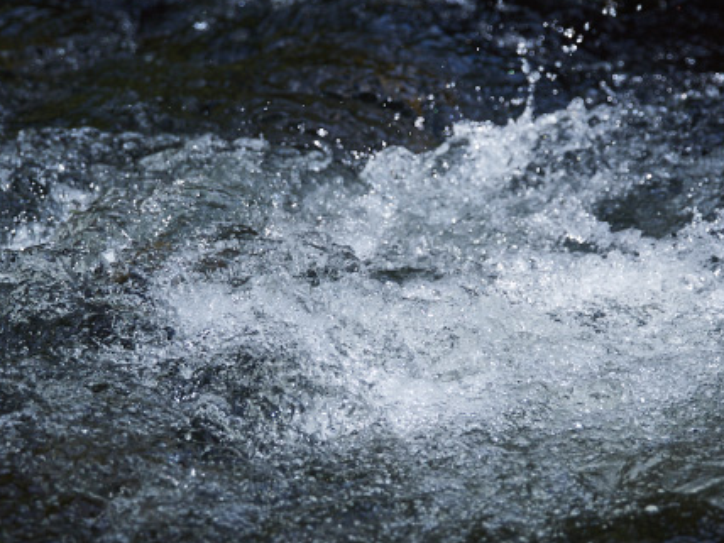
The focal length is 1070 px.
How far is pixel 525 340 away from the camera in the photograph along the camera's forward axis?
10.9 ft

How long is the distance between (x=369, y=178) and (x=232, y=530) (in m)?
1.94

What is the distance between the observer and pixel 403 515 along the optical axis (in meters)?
2.66

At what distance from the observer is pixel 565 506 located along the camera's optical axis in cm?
268

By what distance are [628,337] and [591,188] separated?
1004mm

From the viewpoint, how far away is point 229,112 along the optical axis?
471 centimetres

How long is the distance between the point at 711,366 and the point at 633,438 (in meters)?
0.45

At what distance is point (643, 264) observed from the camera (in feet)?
12.2

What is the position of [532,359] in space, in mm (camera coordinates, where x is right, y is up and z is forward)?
(513, -266, 3229)

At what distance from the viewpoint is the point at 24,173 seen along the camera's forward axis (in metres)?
4.23

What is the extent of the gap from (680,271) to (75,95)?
2799mm

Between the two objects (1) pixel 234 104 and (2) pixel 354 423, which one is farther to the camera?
(1) pixel 234 104

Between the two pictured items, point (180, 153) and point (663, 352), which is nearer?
point (663, 352)

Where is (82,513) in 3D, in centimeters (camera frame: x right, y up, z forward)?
(-70, -60, 264)

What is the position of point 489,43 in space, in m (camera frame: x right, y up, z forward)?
(0.62, 1.10, 5.24)

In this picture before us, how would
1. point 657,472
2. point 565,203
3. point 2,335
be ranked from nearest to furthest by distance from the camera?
point 657,472
point 2,335
point 565,203

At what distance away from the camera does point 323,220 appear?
3937 mm

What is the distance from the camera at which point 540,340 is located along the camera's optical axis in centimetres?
331

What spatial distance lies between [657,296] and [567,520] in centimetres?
115

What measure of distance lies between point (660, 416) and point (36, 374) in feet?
5.95

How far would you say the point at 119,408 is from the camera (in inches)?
119

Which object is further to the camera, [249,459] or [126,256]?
[126,256]

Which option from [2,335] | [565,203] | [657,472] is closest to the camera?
[657,472]
